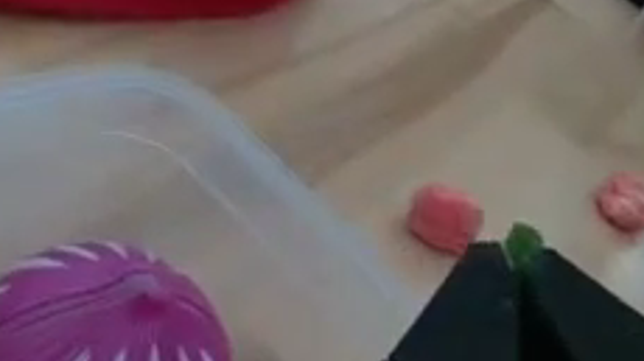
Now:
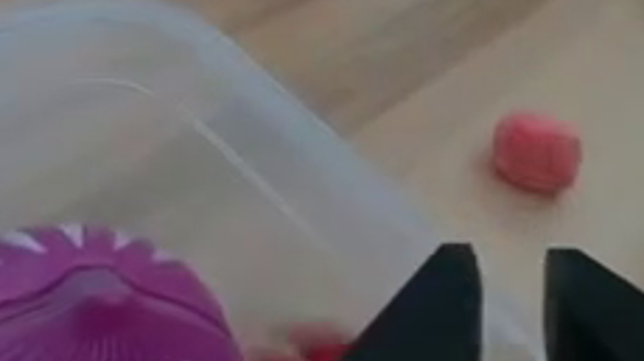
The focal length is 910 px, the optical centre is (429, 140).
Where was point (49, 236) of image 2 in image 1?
[99, 249]
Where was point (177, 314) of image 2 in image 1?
[196, 313]
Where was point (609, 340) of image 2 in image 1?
on the gripper
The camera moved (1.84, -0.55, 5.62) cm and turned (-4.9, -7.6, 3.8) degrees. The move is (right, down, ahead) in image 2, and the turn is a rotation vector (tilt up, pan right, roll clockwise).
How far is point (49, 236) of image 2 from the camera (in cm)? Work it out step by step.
In image 1: (99, 249)
Lens distortion: small
Corrected for the turn = (99, 249) rotated by (4.9, 7.6, -3.8) degrees = (237, 185)
Disparity in x = 237 - 49 = 188 px
Pixels from centre = 237 - 429 = -192 px
Depth = (focal length * move right - pixels from centre * move ahead) / disparity = (910 * 1.84 - (-192) * 5.62) / 188 = (1674.4 - (-1079.04)) / 188 = 2753.44 / 188 = 14.6 cm
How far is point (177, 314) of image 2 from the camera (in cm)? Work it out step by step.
In image 1: (196, 313)
Lens distortion: small
Corrected for the turn = (196, 313) rotated by (4.9, 7.6, -3.8) degrees = (332, 241)
Disparity in x = 332 - 177 = 155 px
Pixels from centre = 332 - 429 = -97 px
Depth = (focal length * move right - pixels from centre * move ahead) / disparity = (910 * 1.84 - (-97) * 5.62) / 155 = (1674.4 - (-545.14)) / 155 = 2219.54 / 155 = 14.3 cm
